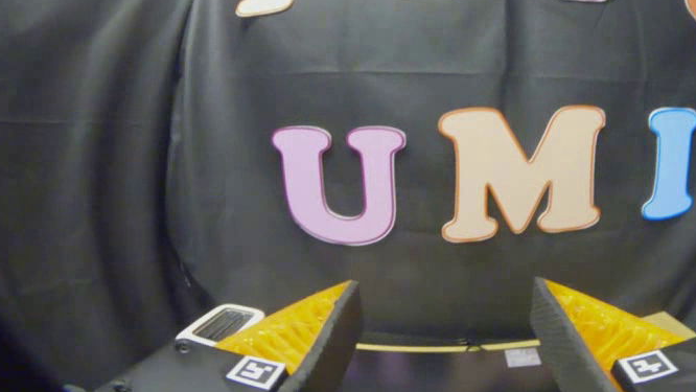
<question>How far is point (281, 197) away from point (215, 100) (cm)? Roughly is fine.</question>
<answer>32cm</answer>
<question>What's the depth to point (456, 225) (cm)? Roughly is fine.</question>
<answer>68cm</answer>
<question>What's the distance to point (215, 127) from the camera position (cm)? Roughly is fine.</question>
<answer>80cm</answer>
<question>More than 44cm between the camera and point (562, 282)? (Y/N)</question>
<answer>Y</answer>
